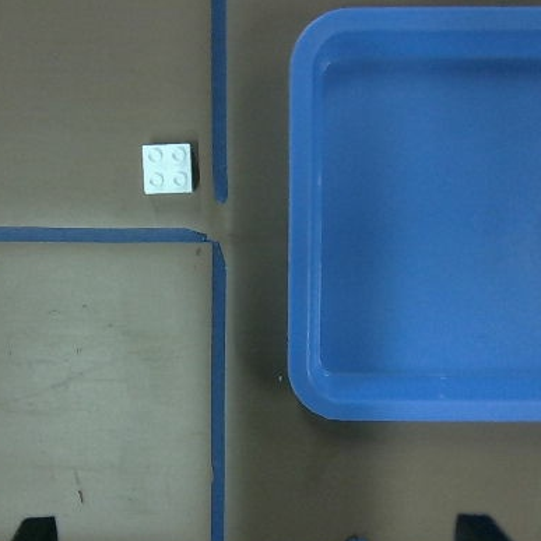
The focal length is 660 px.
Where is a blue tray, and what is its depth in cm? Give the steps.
Pixel: (471, 144)
Endpoints: (470, 9), (470, 420)
Apparent size = 420 − 9 = 411 px
Real size ≈ 24.5 cm
Depth = focal length × real size ÷ apparent size = 660 × 24.5 ÷ 411 = 39.3 cm
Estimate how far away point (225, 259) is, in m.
0.451
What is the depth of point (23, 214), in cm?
45.1
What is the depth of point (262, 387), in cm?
46.6
